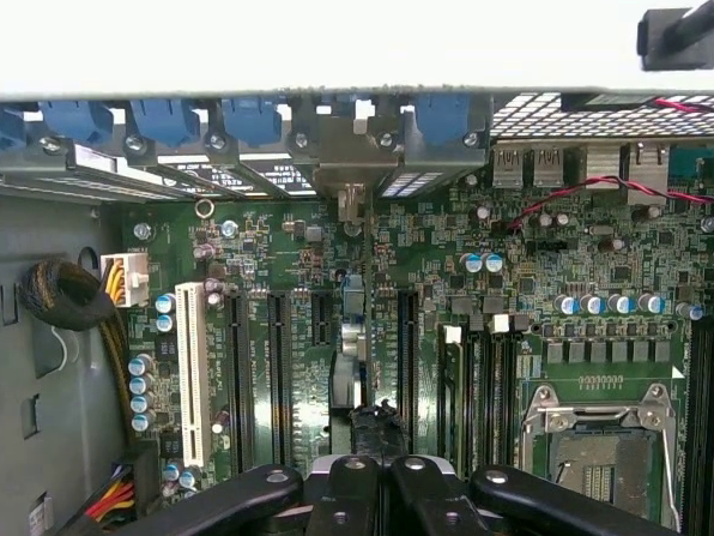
the spot at (379, 24)/the spot at (97, 403) closer to camera ... the spot at (379, 24)
the spot at (525, 30) camera distance ... 2.9in
depth at the spot at (28, 411) ... 6.6in
the spot at (570, 338) depth beyond the spot at (470, 118) ... 4.6in
the spot at (356, 200) camera depth ... 6.7in
the spot at (379, 24) → the spot at (525, 30) length ... 0.9in
